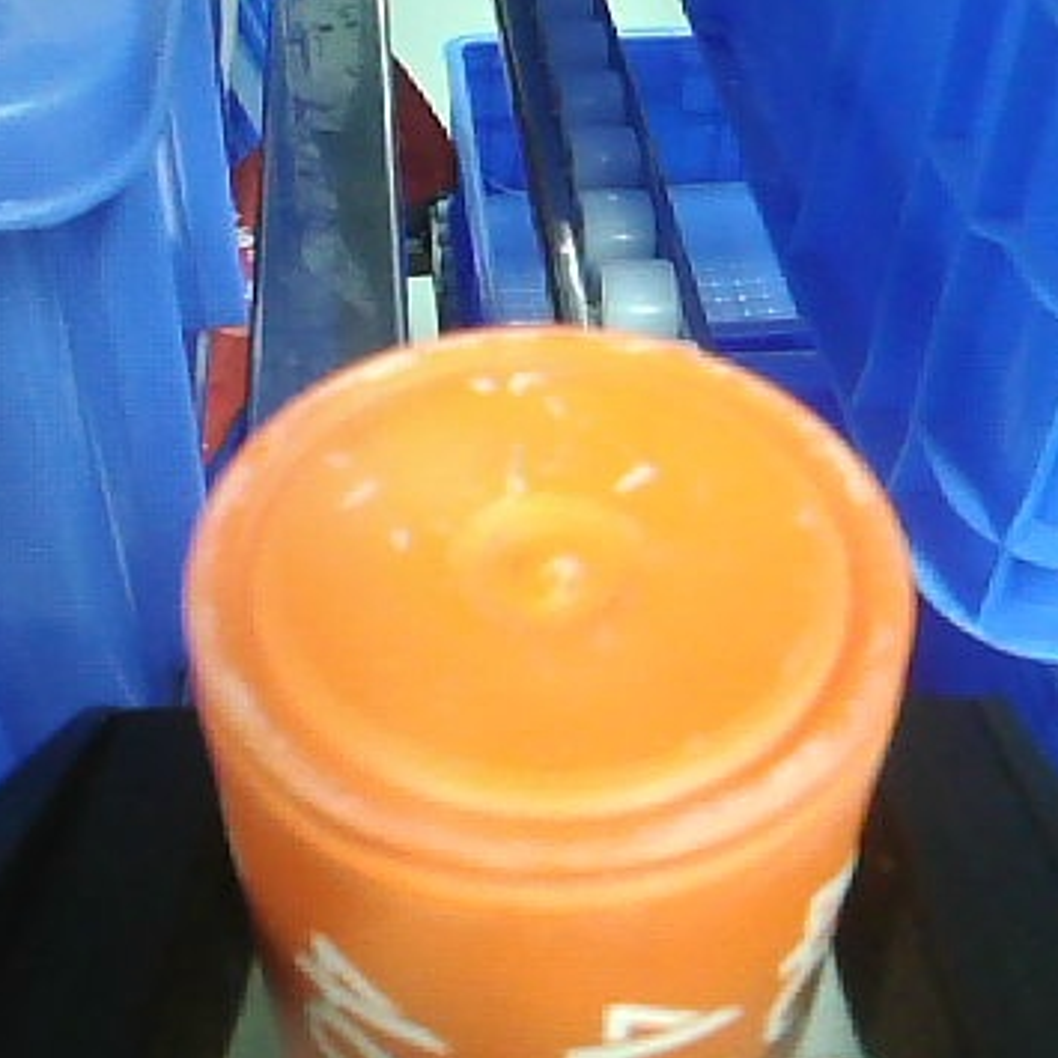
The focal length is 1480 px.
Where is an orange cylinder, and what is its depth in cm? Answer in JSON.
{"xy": [549, 594], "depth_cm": 8.5}
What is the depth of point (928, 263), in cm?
31.1
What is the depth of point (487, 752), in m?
0.08
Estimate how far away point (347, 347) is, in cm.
34.3
